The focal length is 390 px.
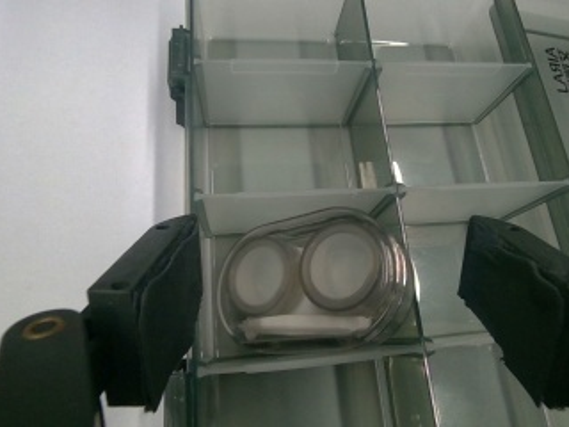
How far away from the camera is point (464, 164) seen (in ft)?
0.573

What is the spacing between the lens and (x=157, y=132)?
166mm

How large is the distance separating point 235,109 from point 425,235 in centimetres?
9.4

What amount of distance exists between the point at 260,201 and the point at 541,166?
111 millimetres

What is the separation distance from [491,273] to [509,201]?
0.075 meters

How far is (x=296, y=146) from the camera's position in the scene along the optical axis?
16.8 cm

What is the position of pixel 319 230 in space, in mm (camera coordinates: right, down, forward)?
(9, 5, 105)

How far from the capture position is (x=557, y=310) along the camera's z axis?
0.198ft

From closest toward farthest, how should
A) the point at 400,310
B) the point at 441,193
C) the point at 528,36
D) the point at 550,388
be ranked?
1. the point at 550,388
2. the point at 400,310
3. the point at 441,193
4. the point at 528,36

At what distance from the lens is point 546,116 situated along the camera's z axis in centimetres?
13.9

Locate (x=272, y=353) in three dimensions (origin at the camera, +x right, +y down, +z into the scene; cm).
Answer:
(-0.3, 3.7, 10.1)

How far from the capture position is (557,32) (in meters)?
0.186

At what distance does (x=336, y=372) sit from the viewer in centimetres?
14.2

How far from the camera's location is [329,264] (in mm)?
100

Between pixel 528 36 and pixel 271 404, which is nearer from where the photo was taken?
pixel 271 404

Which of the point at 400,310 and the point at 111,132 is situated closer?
the point at 400,310

